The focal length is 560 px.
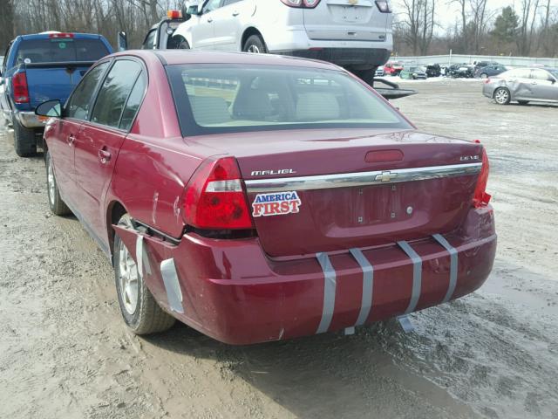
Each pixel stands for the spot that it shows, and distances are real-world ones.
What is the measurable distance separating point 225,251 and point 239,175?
0.33 m

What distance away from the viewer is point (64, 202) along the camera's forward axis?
214 inches

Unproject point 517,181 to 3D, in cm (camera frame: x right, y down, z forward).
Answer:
(325, -39, 759)

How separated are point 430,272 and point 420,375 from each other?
1.95 ft

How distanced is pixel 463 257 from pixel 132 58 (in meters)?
2.46

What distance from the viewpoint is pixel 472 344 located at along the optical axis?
3.24 metres

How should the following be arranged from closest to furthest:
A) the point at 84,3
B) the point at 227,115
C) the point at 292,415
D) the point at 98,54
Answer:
the point at 292,415
the point at 227,115
the point at 98,54
the point at 84,3

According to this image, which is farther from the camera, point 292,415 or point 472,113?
point 472,113

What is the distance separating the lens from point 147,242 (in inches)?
109

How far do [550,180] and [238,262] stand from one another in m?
6.63

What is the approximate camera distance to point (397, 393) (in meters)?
2.75

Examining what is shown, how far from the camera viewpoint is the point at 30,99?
27.8ft

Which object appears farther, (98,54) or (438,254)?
(98,54)

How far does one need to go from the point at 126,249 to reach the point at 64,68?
6316mm

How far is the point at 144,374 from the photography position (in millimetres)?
2898

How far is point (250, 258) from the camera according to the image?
2.37m

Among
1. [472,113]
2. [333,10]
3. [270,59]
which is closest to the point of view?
[270,59]

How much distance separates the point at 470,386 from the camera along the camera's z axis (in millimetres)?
2814

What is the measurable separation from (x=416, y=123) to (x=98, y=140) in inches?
462

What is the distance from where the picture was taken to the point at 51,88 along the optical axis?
8.62 m

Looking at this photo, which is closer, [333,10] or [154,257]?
[154,257]

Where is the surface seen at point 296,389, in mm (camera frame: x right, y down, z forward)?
(90, 904, 2801)

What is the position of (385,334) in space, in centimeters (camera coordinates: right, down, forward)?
(65, 76, 338)
